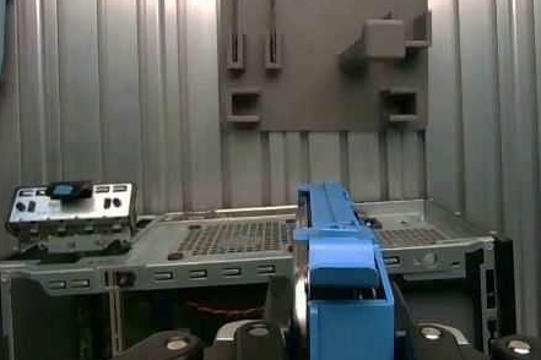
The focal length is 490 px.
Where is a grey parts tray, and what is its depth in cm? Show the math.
Pixel: (326, 22)
Edge pixels: (221, 22), (429, 22)
Size in the image = 429 - 221 = 208 px
Actual size ≈ 20.2 cm
Depth = focal length × actual size / size in the image = 490 × 20.2 / 208 = 47.6 cm
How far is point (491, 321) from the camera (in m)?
0.32
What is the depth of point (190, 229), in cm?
40.6
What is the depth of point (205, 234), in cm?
38.8
